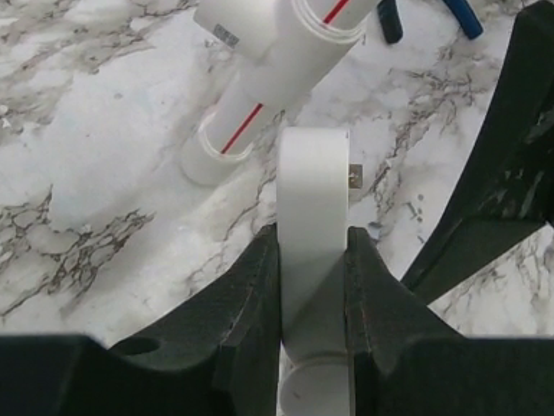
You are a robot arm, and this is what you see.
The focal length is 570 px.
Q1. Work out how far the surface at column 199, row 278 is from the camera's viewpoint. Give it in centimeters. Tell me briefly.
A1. The surface at column 199, row 278 has a depth from the camera of 35.1cm.

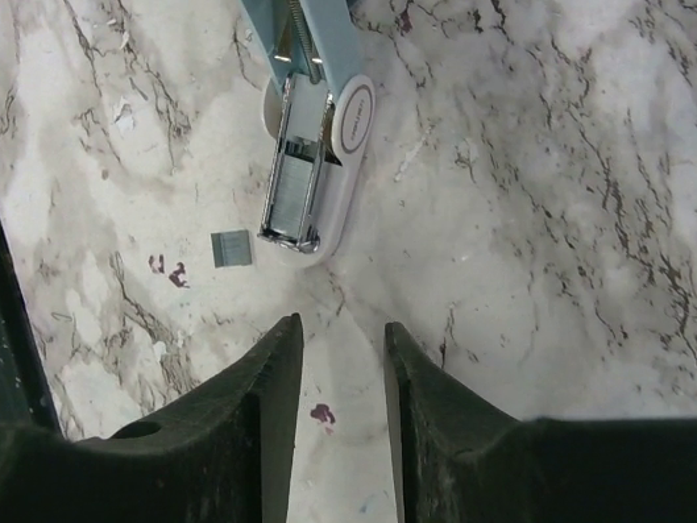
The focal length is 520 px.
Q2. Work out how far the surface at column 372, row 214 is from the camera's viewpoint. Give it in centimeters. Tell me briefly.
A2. The surface at column 372, row 214 has a depth from the camera of 17.4cm.

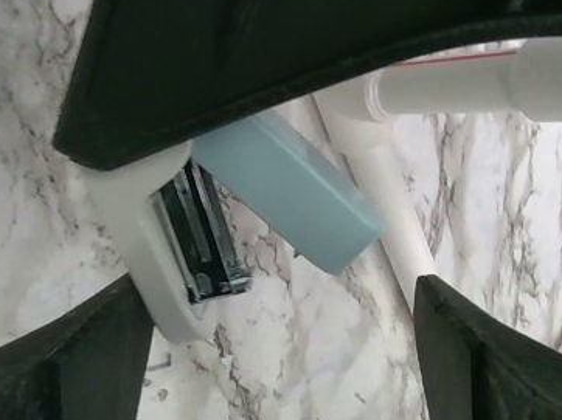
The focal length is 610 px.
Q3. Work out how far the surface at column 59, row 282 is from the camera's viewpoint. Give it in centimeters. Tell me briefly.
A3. The surface at column 59, row 282 has a depth from the camera of 25.2cm.

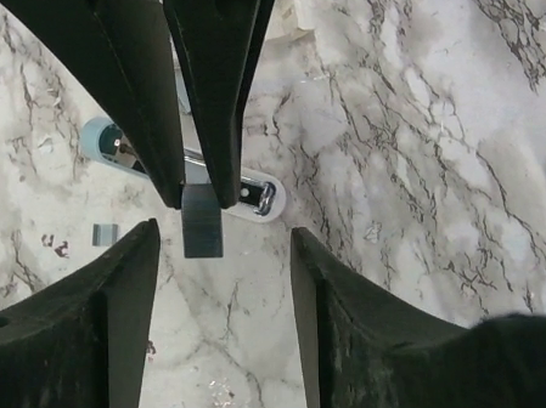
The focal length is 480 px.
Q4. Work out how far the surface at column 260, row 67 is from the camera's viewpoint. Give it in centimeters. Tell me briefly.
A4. The surface at column 260, row 67 has a depth from the camera of 28.3cm.

